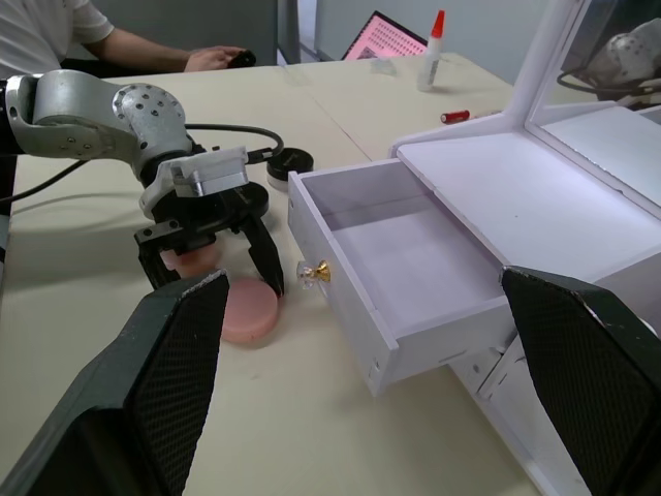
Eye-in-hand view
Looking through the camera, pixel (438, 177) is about 28.1 centimetres away.
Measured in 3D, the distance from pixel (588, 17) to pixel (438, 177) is 17.4 centimetres.
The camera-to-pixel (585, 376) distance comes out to 7.0 centimetres.
